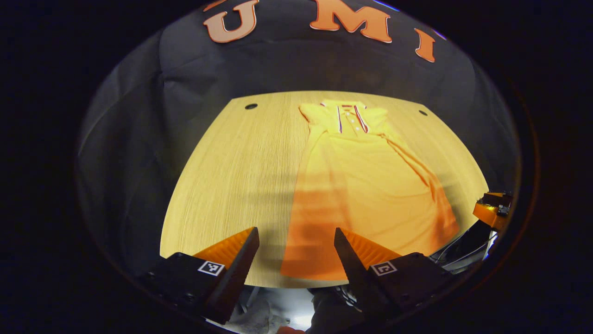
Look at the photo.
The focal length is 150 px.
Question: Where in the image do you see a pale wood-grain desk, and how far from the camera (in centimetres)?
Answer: (231,176), 25.5 cm

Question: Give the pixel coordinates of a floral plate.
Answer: not in view

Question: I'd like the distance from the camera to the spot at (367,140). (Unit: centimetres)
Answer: 31.5 cm

